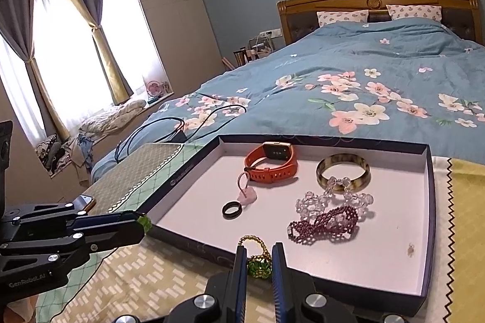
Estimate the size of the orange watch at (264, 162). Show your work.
Physical size ≈ 7.0 cm
Edge pixels: (244, 162), (297, 162)
Size in pixels = 297 - 244 = 53 px
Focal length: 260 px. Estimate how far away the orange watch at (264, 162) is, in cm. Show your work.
Depth = focal length · physical size / size in pixels = 260 · 7.0 / 53 = 34.3 cm
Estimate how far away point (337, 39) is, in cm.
148.5
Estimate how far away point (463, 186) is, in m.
0.209
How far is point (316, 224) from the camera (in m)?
0.227
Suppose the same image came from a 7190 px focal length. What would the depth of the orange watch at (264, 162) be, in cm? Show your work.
Depth = focal length · physical size / size in pixels = 7190 · 7.0 / 53 = 949.6 cm
